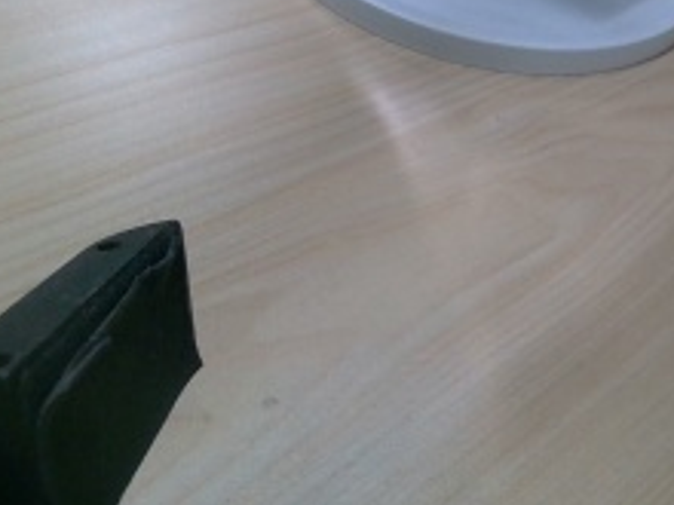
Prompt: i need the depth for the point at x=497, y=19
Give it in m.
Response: Its depth is about 0.249 m.

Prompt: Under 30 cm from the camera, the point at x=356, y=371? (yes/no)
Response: Yes.

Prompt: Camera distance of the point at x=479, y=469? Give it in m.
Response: It's about 0.159 m away.

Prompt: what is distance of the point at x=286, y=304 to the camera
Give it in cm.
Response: Maybe 18.3 cm.

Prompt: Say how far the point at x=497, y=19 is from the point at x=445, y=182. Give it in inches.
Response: Just about 3.3 in.

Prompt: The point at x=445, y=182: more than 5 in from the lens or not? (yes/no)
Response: Yes.

